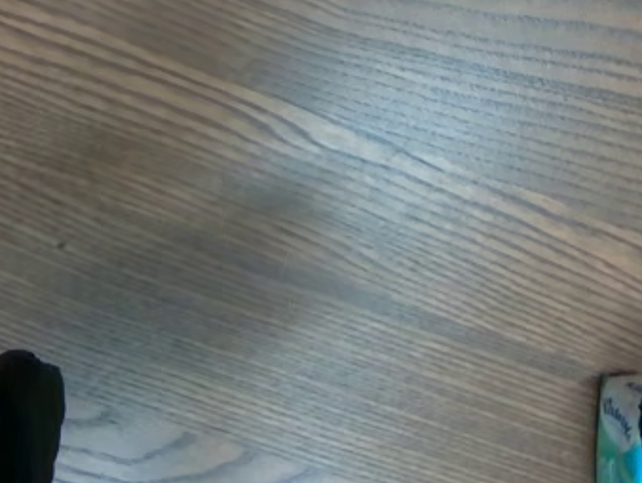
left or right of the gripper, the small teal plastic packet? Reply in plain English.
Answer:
The lateral correction needed for the small teal plastic packet is to the right.
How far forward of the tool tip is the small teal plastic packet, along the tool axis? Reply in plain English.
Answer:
In the gripper's forward direction, the gap from the tips to the small teal plastic packet measures 12.9 cm.
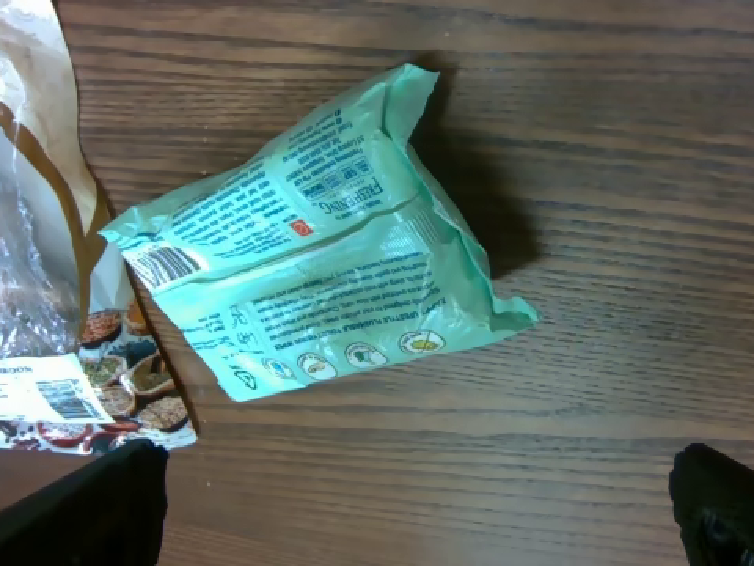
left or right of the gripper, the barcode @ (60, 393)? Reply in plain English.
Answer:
The lateral correction needed for the barcode @ (60, 393) is to the left.
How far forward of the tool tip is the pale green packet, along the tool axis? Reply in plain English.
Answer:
In the gripper's forward direction, the gap from the tips to the pale green packet measures 5.7 cm.
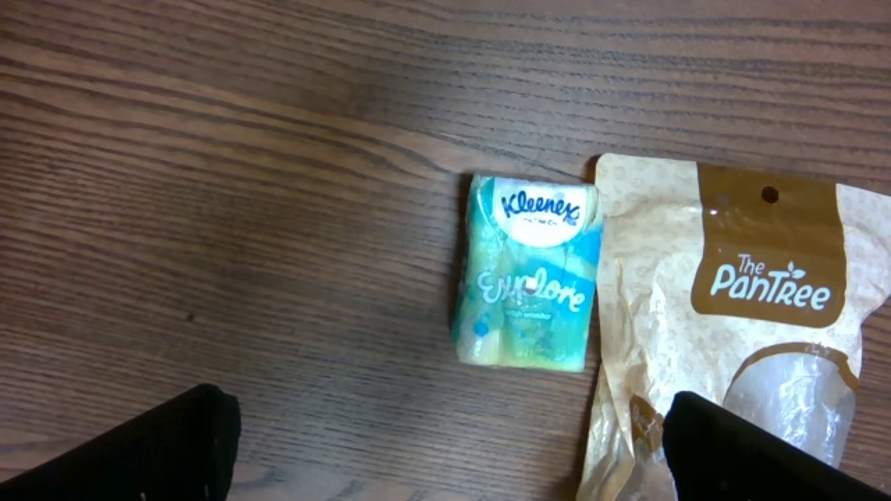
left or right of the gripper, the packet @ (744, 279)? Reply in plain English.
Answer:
The lateral correction needed for the packet @ (744, 279) is to the right.
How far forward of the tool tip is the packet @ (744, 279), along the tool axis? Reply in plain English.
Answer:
In the gripper's forward direction, the gap from the tips to the packet @ (744, 279) measures 9.0 cm.
